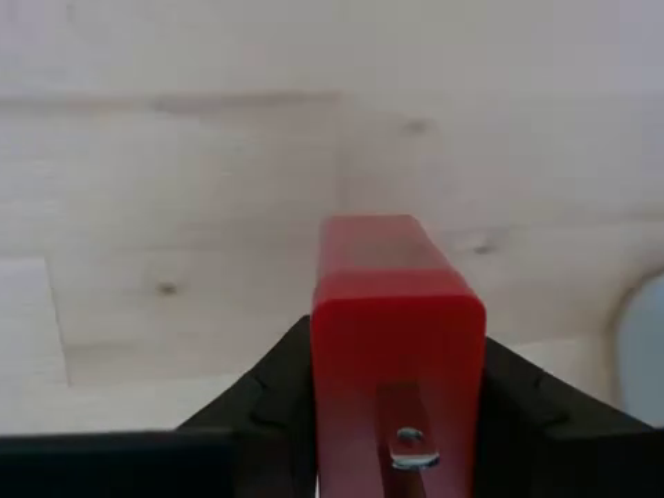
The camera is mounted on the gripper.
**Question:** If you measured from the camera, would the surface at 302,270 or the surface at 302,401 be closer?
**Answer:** the surface at 302,401

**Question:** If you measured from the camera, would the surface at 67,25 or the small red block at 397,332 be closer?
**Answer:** the small red block at 397,332

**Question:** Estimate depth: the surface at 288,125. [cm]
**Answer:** 14 cm

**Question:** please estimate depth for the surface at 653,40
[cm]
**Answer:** 16 cm

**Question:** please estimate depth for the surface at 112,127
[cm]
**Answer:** 14 cm

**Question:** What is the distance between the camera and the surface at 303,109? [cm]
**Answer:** 14 cm

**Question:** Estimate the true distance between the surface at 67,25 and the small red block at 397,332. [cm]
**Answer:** 13 cm

